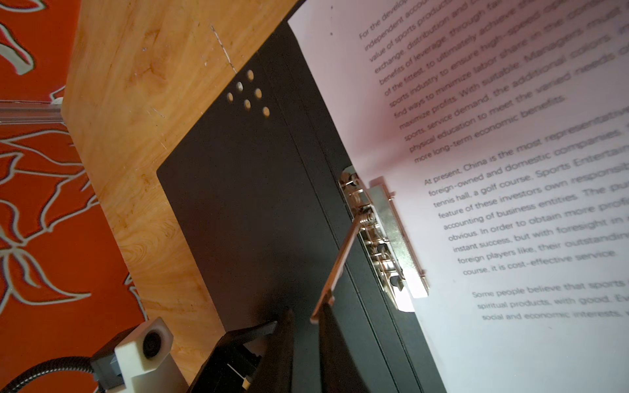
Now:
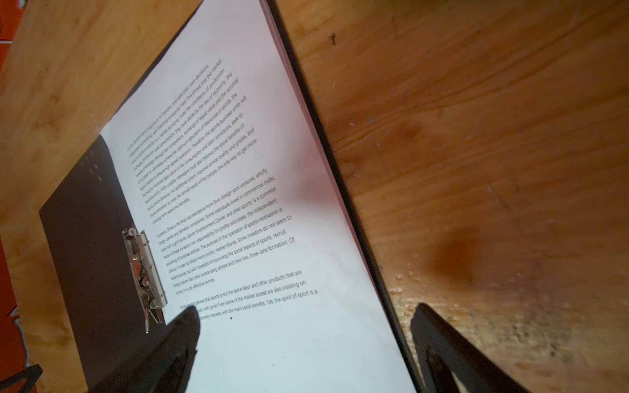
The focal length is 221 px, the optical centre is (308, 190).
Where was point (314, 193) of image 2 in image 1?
out of view
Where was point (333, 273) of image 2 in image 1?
out of view
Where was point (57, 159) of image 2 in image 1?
[165, 113]
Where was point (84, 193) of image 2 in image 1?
[209, 147]
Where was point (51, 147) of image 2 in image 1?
[154, 100]
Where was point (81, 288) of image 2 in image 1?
[211, 256]
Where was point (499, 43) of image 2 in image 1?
out of view
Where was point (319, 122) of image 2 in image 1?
out of view
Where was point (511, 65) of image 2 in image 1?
out of view
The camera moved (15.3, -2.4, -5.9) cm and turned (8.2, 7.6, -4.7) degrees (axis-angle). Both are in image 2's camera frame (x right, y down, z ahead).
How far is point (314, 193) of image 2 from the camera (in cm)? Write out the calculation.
In image 1: out of view, so can't triangulate
Estimated depth ≈ 13.6 cm
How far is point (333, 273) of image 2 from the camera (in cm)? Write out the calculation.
In image 1: out of view, so can't triangulate
Estimated depth ≈ 13.4 cm
